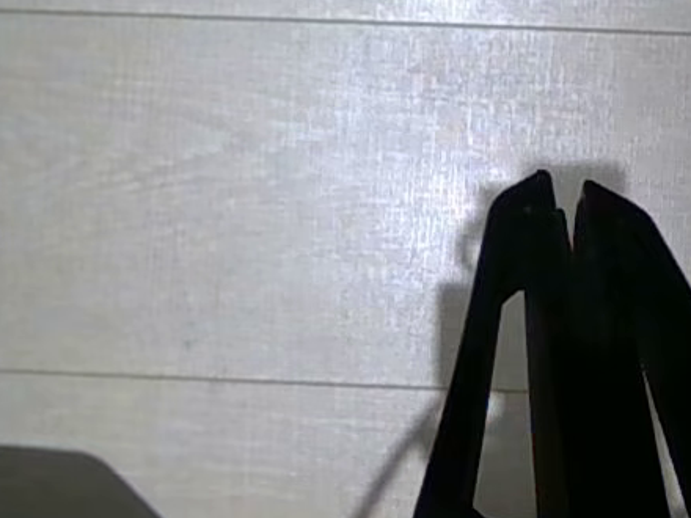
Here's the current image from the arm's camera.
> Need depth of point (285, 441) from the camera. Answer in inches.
22.2 inches
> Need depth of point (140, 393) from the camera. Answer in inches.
22.6 inches
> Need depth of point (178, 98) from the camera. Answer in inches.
22.1 inches
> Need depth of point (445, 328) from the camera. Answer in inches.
21.7 inches
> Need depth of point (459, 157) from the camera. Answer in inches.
21.4 inches
